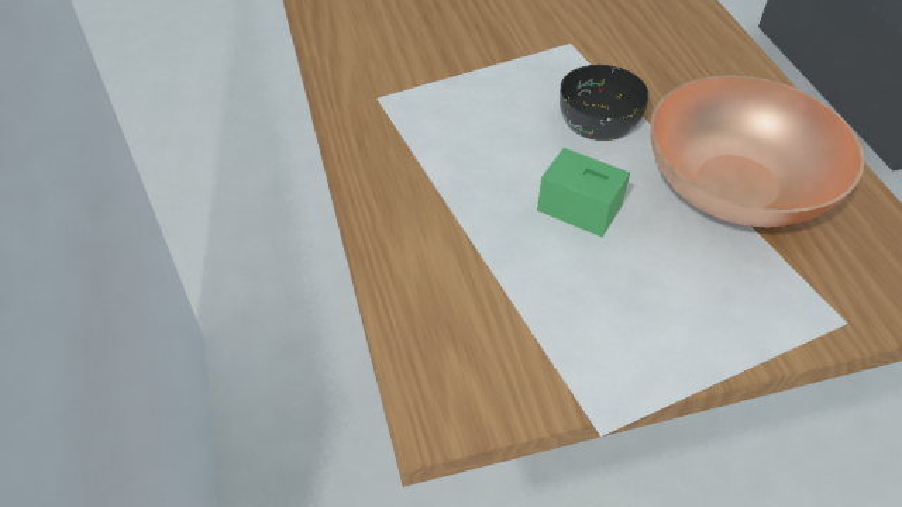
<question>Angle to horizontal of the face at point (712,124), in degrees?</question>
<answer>41°</answer>
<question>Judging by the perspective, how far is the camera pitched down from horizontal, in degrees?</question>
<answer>49°</answer>
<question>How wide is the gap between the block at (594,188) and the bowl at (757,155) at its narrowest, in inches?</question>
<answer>1.1 inches</answer>
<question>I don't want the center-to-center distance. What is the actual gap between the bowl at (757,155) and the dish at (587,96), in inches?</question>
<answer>0.9 inches</answer>
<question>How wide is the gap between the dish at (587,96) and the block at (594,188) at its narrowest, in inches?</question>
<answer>2.6 inches</answer>
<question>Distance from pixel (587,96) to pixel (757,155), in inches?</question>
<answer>7.6 inches</answer>
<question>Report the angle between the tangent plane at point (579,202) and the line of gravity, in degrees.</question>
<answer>1°</answer>
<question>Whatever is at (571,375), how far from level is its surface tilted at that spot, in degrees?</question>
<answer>1°</answer>
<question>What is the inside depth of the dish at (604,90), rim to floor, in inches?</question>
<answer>1.3 inches</answer>
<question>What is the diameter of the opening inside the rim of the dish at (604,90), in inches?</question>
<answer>3.6 inches</answer>
